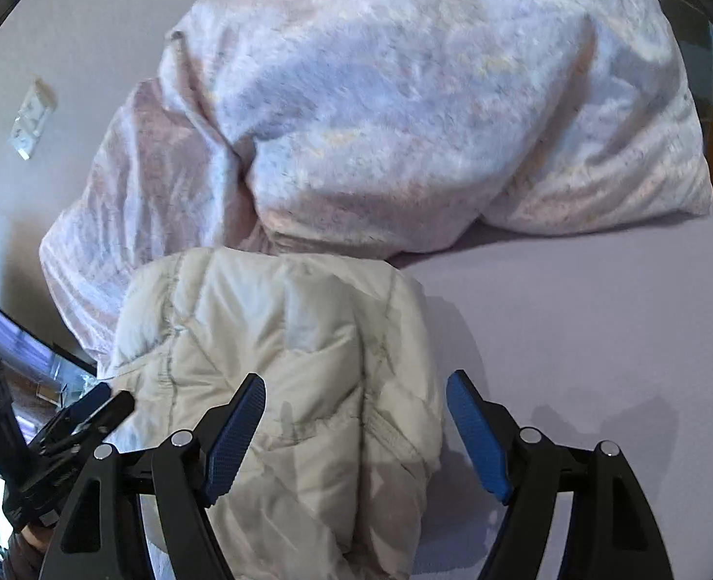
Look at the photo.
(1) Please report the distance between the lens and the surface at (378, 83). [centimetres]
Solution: 23.0 cm from the camera.
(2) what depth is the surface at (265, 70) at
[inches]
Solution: Looks like 9.6 in.
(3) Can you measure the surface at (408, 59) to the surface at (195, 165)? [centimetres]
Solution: Approximately 28.8 cm.
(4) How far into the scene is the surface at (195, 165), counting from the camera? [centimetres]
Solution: Roughly 33.2 cm.
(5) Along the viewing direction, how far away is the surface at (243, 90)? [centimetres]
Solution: It's 26.4 cm away.
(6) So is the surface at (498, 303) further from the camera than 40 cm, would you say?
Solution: no
